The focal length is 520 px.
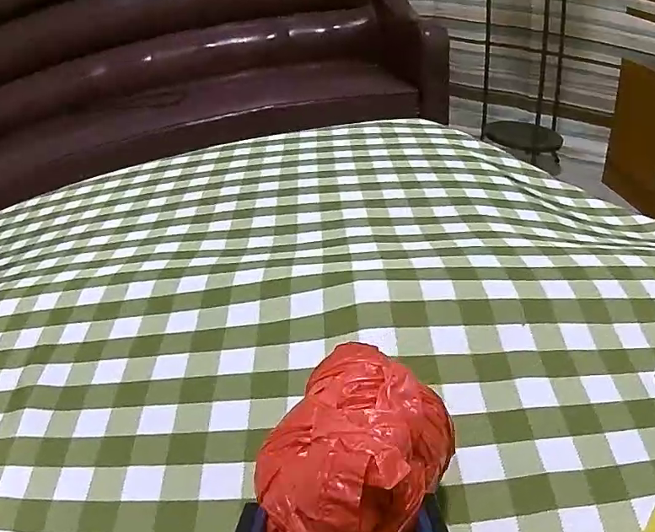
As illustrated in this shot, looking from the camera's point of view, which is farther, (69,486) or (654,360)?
(654,360)

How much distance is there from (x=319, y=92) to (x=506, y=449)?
1.493 m

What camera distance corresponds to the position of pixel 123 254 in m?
0.302

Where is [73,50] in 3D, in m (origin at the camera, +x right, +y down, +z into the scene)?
(-0.931, -0.867, 1.670)

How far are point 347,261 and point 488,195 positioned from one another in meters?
0.145

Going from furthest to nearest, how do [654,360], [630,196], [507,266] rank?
[630,196] > [507,266] > [654,360]

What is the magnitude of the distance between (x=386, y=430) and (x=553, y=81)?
197.0cm

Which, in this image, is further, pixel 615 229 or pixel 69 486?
pixel 615 229

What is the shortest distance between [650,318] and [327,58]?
1.776 meters

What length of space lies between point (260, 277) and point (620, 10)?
6.261ft

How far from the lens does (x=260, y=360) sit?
202 mm

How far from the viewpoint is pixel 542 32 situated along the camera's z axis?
164.2 cm

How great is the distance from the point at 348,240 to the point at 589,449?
173 millimetres

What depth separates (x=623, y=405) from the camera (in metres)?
0.168

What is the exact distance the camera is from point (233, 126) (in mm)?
1450

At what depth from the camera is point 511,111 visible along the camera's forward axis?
6.041ft

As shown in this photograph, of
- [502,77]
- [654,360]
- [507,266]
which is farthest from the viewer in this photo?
[502,77]

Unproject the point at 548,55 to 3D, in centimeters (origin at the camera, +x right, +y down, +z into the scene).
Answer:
(79.0, -82.4, 168.9)

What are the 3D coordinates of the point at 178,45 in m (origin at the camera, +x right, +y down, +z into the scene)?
(-0.531, -0.832, 1.720)

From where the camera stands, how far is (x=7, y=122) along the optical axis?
63.65 inches

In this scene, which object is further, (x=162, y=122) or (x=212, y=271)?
(x=162, y=122)

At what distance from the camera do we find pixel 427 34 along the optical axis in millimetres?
1444

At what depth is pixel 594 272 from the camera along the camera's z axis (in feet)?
0.762
